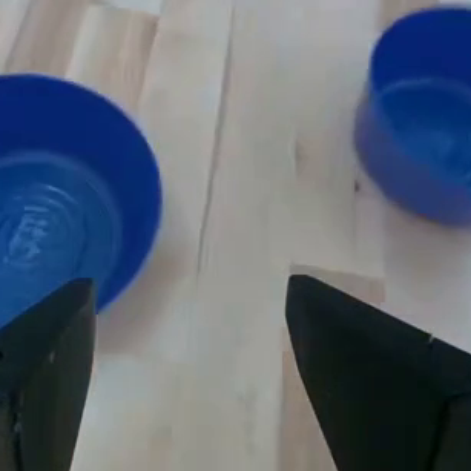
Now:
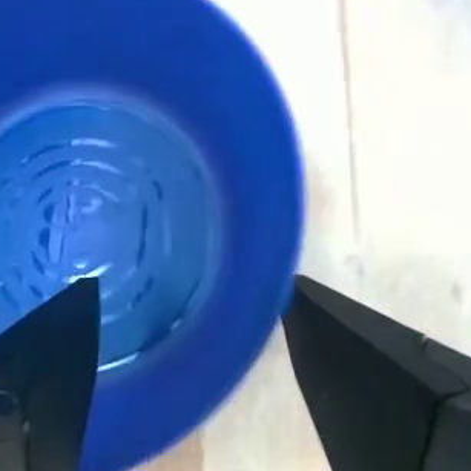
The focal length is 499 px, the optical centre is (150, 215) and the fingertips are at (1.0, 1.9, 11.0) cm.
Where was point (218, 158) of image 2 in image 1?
[123, 210]
